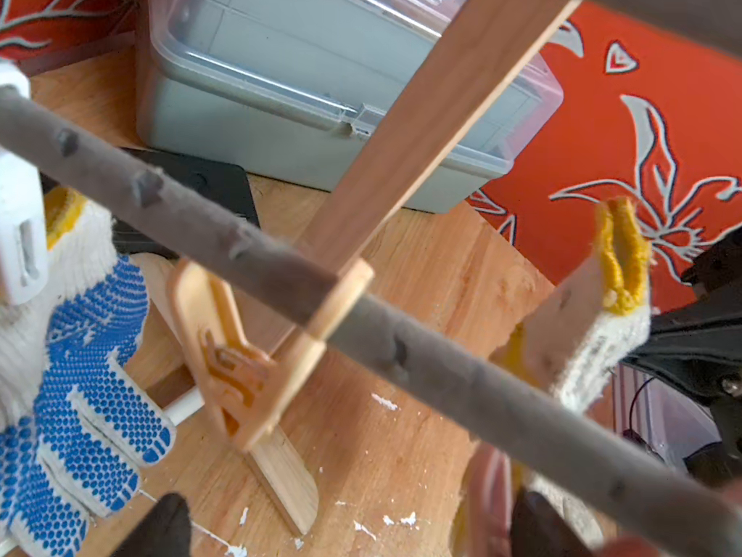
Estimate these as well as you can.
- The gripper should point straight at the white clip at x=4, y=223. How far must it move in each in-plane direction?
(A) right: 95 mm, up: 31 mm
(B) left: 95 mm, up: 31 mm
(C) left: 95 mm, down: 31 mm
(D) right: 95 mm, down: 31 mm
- B
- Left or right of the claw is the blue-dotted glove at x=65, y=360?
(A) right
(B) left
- B
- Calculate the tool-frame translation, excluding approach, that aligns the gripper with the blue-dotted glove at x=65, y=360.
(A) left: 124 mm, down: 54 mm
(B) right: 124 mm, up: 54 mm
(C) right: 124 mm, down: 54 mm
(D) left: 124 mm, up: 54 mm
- A
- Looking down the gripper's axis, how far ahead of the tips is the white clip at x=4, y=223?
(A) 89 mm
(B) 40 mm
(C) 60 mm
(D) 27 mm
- C
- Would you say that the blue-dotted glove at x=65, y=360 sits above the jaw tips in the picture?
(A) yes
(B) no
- A
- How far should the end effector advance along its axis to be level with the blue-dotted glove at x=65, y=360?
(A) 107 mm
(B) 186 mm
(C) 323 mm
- A
